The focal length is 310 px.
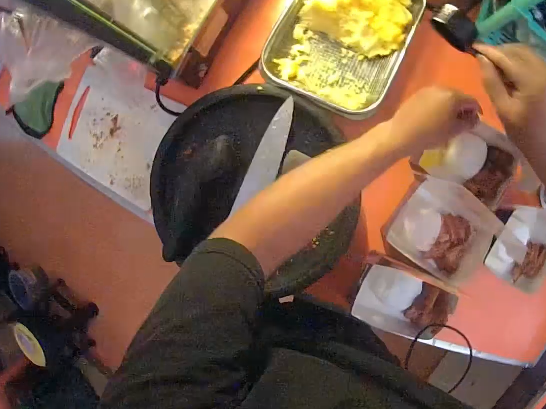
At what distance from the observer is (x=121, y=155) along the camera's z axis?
0.549 m

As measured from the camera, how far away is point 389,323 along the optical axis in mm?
522

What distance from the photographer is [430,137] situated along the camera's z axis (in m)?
0.328

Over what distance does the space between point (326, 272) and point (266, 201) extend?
0.231 meters

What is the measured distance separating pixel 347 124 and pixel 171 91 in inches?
12.01

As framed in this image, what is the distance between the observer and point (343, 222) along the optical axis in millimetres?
478

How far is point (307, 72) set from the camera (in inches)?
19.63

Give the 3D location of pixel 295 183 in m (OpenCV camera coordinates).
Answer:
(0.023, -0.021, 0.310)

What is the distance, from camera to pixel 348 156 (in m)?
0.320

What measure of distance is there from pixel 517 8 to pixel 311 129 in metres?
0.382

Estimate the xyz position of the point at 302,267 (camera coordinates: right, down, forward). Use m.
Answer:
(0.046, 0.099, 0.479)

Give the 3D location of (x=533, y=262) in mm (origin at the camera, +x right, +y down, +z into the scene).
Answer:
(530, 132, 459)

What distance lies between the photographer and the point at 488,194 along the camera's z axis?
0.458m

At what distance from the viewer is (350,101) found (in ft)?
1.606

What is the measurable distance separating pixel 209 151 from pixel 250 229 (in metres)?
0.204

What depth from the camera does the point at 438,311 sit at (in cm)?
47.7
